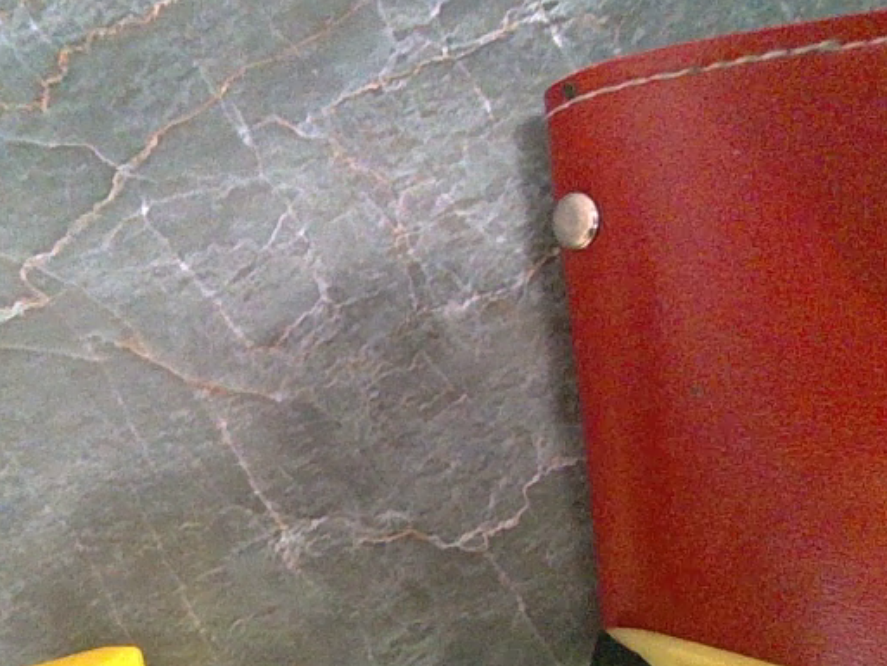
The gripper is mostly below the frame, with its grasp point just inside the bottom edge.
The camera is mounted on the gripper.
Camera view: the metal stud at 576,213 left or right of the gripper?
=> Right, no doubt.
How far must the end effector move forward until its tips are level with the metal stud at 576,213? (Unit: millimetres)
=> About 17 millimetres along the axis.
